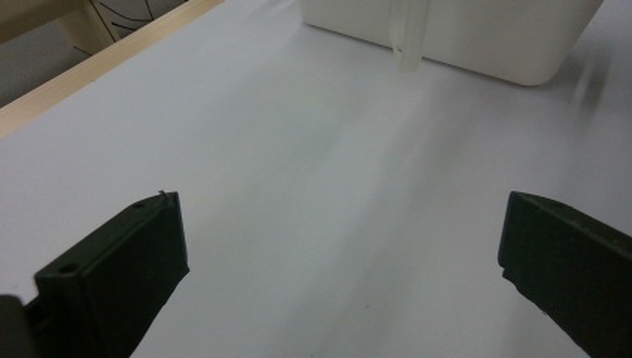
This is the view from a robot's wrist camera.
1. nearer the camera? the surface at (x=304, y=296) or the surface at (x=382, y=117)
Of the surface at (x=304, y=296) and the surface at (x=382, y=117), the camera is closer to the surface at (x=304, y=296).
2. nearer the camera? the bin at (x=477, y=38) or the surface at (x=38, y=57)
Of the bin at (x=477, y=38) and the surface at (x=38, y=57), the camera is closer to the bin at (x=477, y=38).
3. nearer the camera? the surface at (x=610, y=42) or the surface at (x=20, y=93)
Of the surface at (x=610, y=42) and the surface at (x=20, y=93), the camera is closer to the surface at (x=610, y=42).
